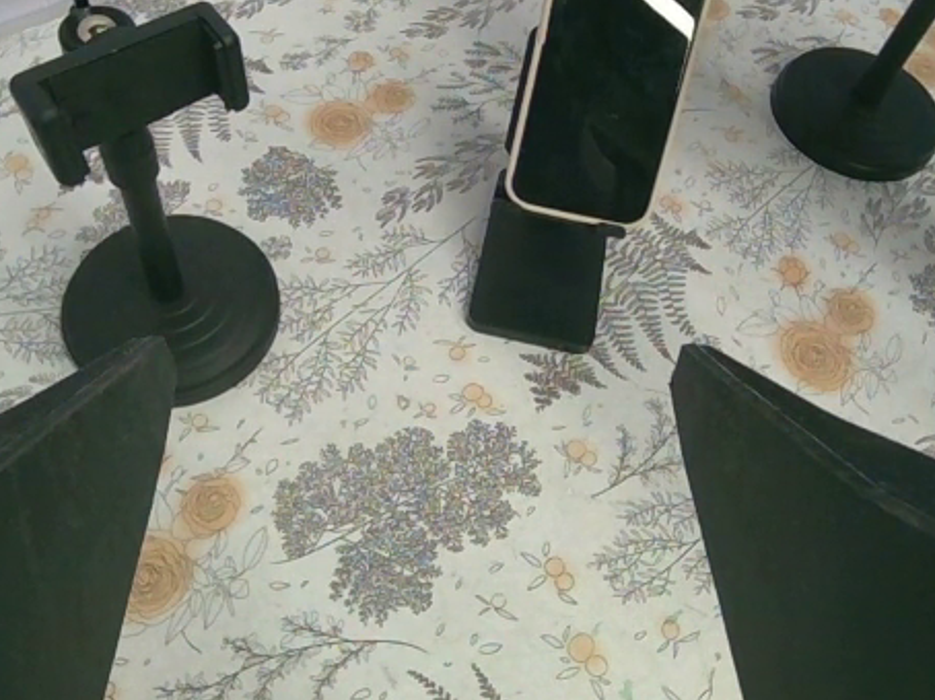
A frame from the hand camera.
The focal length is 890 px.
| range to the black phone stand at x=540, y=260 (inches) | 20.0 |
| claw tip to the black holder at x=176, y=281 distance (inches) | 12.7 |
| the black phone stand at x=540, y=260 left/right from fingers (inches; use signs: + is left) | -2.4 |
